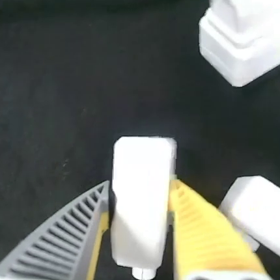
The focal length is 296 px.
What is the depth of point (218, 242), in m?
0.09
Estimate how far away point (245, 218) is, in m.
0.11
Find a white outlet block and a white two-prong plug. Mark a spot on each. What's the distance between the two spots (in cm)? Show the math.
White outlet block: at (255, 37), depth: about 10.7 cm
White two-prong plug: at (138, 208), depth: about 11.0 cm
Gap across the image: about 7.5 cm
Depth gap = 11.0 - 10.7 = 0.3 cm
Straight-line distance = sqrt(gap across the image^2 + depth gap^2) = sqrt(7.5^2 + 0.3^2) = 7.5 cm
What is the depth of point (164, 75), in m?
0.13
